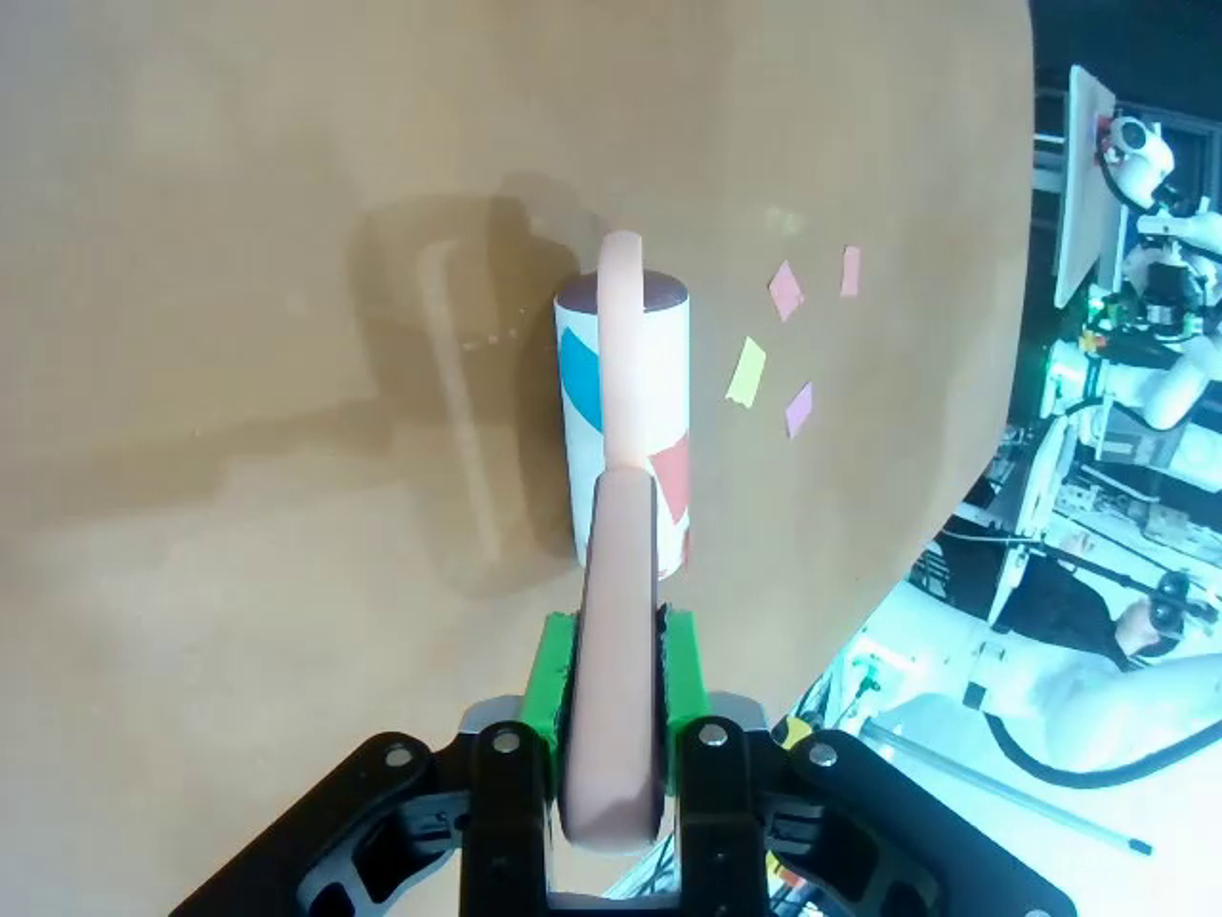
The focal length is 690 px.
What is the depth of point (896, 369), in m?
0.464
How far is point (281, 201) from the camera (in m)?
0.151
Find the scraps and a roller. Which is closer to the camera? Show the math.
Scraps: pixel (745, 369), depth ~ 32.0 cm
Roller: pixel (621, 409), depth ~ 18.0 cm
Depths: 18.0 < 32.0
Closer to the camera: roller
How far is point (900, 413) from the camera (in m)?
0.495
